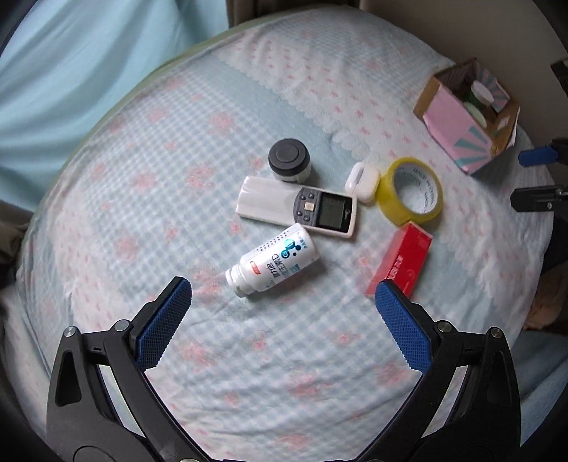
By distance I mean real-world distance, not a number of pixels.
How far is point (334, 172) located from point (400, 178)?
4.05 inches

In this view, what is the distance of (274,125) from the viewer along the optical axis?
1.038ft

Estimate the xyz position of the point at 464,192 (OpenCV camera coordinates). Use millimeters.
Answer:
(311, -45, 281)

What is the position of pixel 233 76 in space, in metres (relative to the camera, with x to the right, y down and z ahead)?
(-0.098, -0.275, 0.354)

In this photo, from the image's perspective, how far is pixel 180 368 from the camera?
214 mm

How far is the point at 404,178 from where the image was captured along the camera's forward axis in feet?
0.952

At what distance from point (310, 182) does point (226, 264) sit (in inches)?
5.96

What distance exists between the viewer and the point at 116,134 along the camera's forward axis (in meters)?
0.324

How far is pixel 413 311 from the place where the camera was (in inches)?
2.93

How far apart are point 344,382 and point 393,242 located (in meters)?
0.189

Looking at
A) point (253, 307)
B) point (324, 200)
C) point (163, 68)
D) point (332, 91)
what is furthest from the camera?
point (163, 68)

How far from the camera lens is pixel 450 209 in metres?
0.273

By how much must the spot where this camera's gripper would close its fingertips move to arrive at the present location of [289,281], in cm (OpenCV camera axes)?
(0.7, 3.9, 12.1)

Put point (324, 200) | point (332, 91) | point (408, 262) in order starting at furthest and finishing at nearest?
point (332, 91)
point (324, 200)
point (408, 262)

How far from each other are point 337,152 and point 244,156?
5.32 inches

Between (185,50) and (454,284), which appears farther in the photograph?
(185,50)

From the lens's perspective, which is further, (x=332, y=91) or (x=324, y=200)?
(x=332, y=91)

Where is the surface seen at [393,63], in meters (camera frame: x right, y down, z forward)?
(0.255, -0.362, 0.367)

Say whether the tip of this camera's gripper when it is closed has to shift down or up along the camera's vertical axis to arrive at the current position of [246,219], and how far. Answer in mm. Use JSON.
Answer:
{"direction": "up", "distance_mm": 34}

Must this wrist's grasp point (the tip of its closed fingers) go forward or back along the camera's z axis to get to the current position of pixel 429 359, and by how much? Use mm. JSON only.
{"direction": "back", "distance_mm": 78}

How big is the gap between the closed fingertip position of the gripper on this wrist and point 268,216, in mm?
146

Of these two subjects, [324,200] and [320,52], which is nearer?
[324,200]

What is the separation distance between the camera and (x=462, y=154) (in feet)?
0.933

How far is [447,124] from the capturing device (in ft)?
0.913

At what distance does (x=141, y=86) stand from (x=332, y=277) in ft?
1.780

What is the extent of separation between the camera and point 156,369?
21.1 cm

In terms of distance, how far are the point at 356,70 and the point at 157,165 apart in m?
0.415
